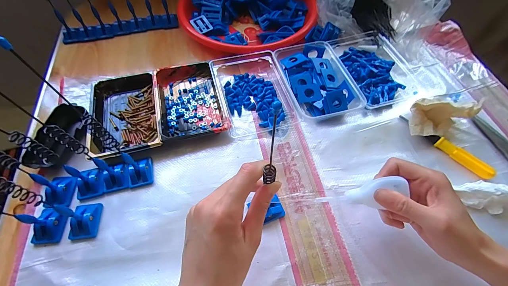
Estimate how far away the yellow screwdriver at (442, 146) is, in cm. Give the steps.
Opposite edges: (400, 115), (493, 177)
Real size parallel to the image plane ≈ 17.4 cm
Apparent size = √((493 - 400)² + (177 - 115)²) = 112 px
Focal length ≈ 230 px
Distance from the camera = focal length · real size / apparent size = 230 · 17.4 / 112 = 35.7 cm
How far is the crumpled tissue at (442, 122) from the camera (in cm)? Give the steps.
Opposite edges: (410, 108), (481, 109)
Real size parallel to the image plane ≈ 11.2 cm
Apparent size = √((481 - 410)² + (109 - 108)²) = 71 px
Distance from the camera = focal length · real size / apparent size = 230 · 11.2 / 71 = 36.3 cm
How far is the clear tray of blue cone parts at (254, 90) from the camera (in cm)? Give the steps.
Opposite edges: (255, 53), (280, 139)
Real size parallel to the image plane ≈ 15.8 cm
Apparent size = √((280 - 255)² + (139 - 53)²) = 90 px
Distance from the camera = focal length · real size / apparent size = 230 · 15.8 / 90 = 40.4 cm
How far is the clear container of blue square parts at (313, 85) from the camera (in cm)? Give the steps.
Opposite edges: (303, 44), (335, 116)
Real size parallel to the image plane ≈ 14.1 cm
Apparent size = √((335 - 303)² + (116 - 44)²) = 79 px
Distance from the camera = focal length · real size / apparent size = 230 · 14.1 / 79 = 41.1 cm
